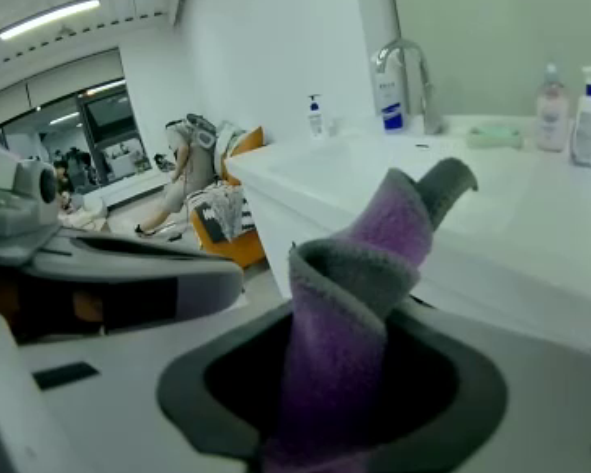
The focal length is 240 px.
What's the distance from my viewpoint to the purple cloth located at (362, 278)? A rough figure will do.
9 cm
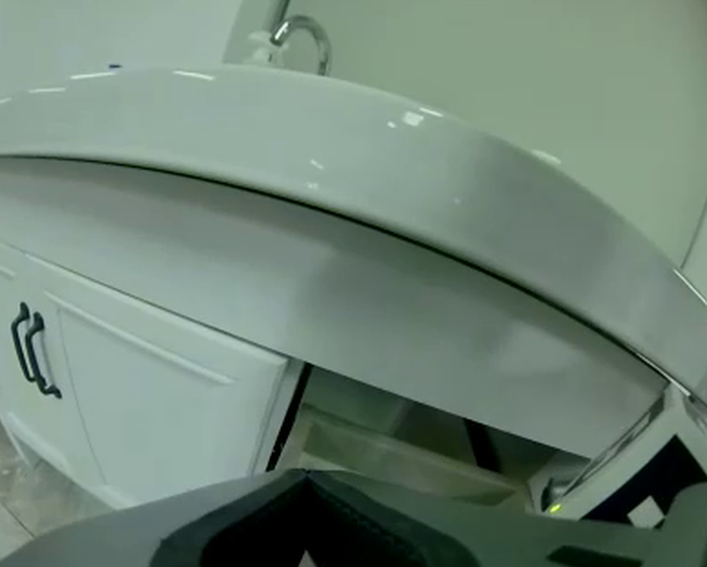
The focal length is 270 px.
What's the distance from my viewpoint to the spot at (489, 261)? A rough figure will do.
11 cm
